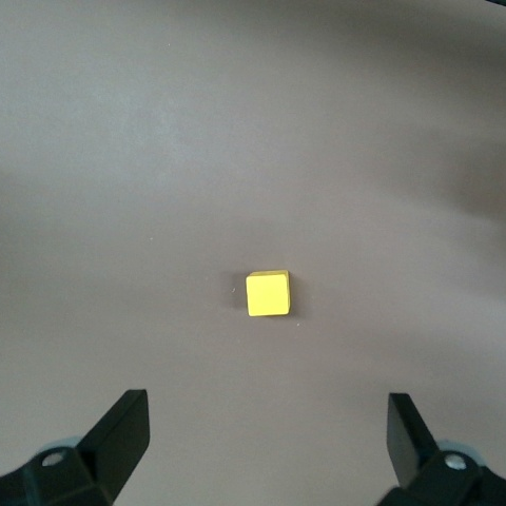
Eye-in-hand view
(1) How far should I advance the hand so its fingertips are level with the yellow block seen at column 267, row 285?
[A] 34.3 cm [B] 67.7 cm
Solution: A
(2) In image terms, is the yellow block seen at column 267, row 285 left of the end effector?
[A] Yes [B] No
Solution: A
